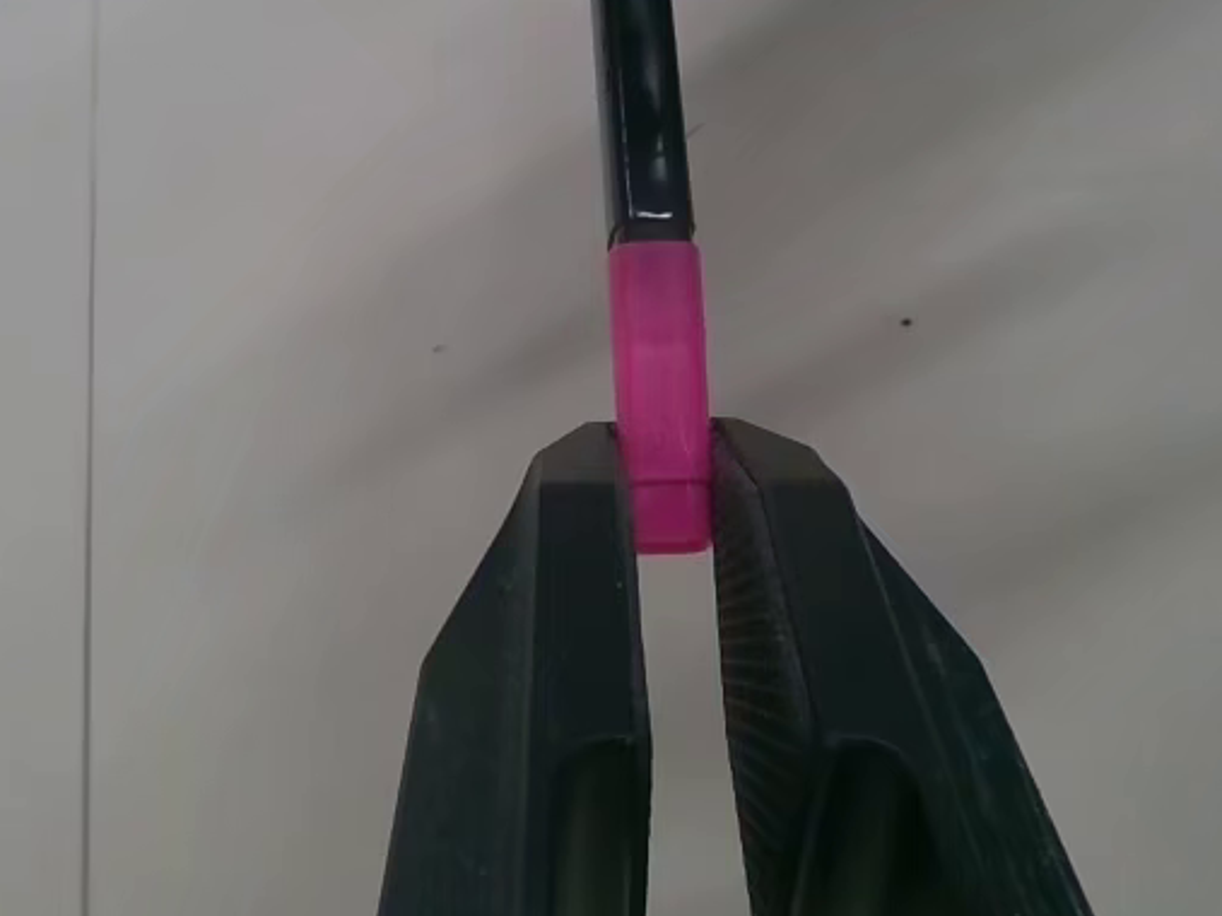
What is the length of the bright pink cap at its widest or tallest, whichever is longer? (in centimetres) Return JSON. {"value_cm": 3.3}
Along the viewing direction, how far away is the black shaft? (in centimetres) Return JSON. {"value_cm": 10.9}
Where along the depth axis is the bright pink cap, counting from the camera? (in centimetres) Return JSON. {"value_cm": 9.9}
